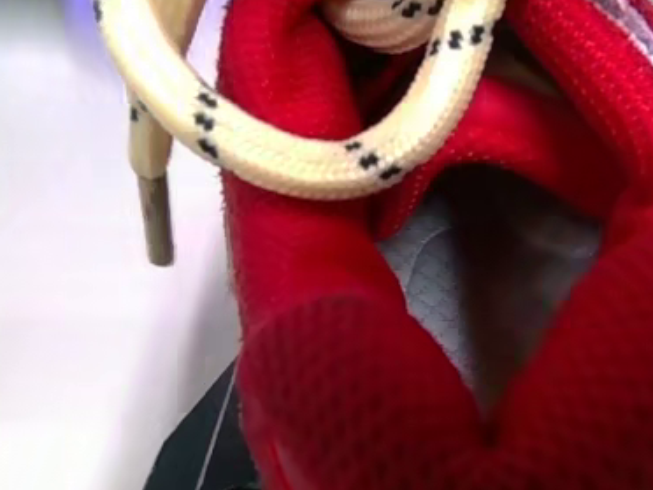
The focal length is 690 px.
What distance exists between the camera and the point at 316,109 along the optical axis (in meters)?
0.065

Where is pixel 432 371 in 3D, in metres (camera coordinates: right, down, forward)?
(0.009, 0.010, 0.055)

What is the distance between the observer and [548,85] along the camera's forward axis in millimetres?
69

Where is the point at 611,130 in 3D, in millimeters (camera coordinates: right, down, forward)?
(27, -11, 64)

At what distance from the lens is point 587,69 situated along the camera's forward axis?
64 mm

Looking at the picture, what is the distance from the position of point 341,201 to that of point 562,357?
0.024m

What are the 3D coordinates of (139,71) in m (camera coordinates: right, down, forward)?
(-0.016, -0.015, 0.061)

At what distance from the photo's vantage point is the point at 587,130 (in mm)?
69

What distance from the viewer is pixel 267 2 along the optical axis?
0.216ft

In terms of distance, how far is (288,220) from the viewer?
61mm

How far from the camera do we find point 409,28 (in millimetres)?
66

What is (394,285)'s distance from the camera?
62mm

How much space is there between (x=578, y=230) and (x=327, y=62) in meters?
0.032

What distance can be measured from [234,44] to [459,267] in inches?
1.31

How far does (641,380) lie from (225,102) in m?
0.041

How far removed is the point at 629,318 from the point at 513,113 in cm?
2.6

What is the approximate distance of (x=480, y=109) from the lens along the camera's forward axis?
0.069m

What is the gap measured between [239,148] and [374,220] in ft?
0.056
